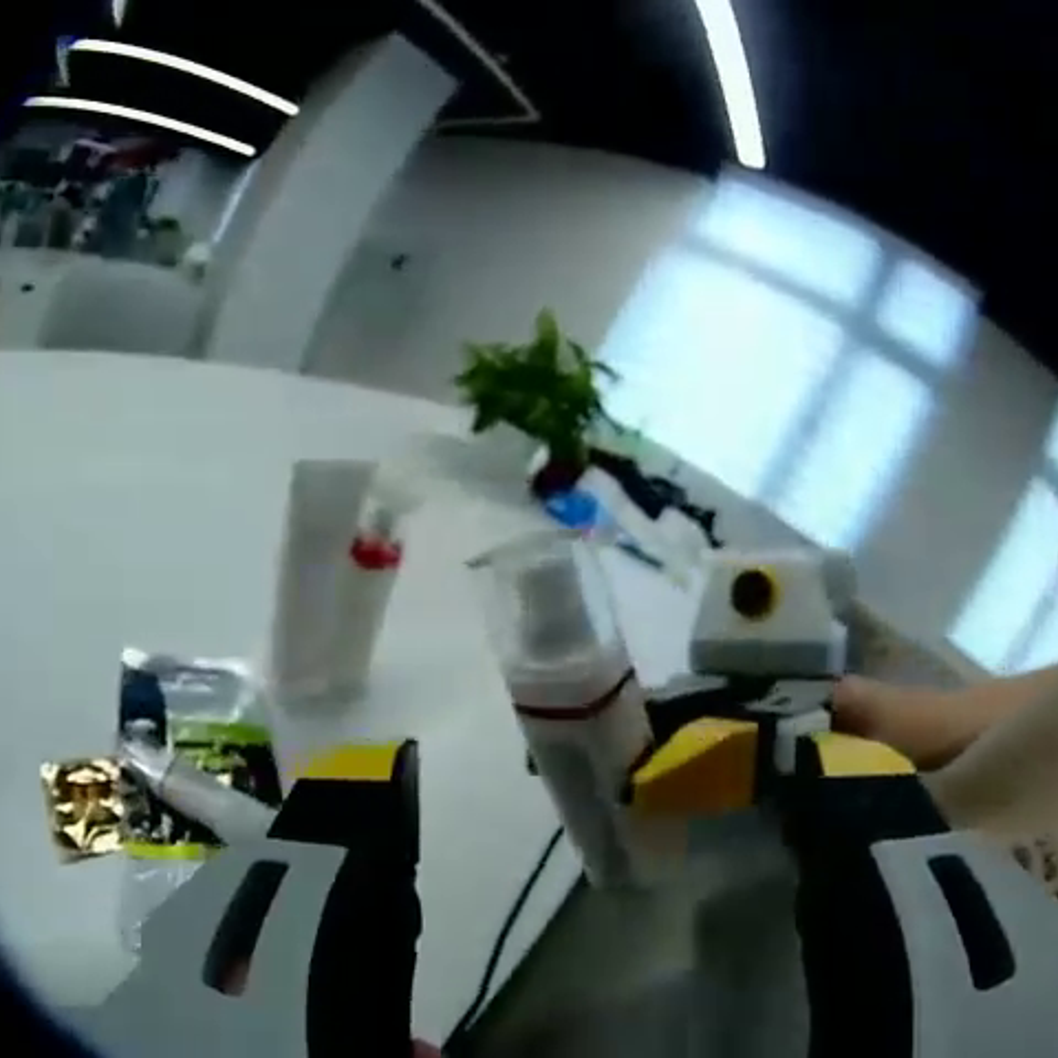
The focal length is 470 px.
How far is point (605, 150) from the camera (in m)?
2.12
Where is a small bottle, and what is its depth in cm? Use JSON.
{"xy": [578, 699], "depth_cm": 10.8}
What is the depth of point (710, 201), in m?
2.00
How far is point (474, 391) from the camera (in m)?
0.96
